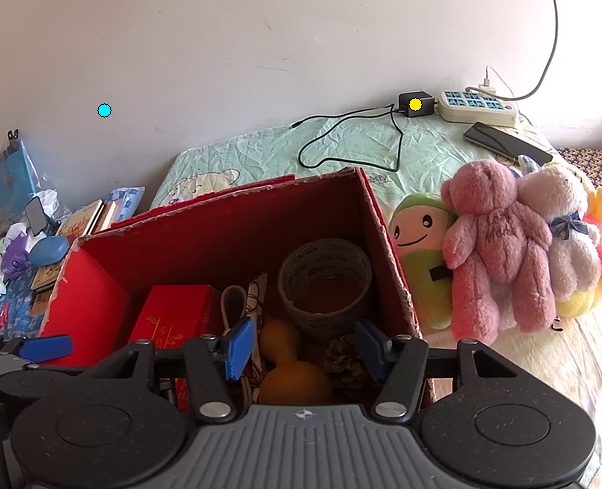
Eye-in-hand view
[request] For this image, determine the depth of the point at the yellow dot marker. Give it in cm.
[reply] approximately 49.5 cm
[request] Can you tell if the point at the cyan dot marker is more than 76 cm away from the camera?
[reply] no
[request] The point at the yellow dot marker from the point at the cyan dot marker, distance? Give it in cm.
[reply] approximately 66.1 cm
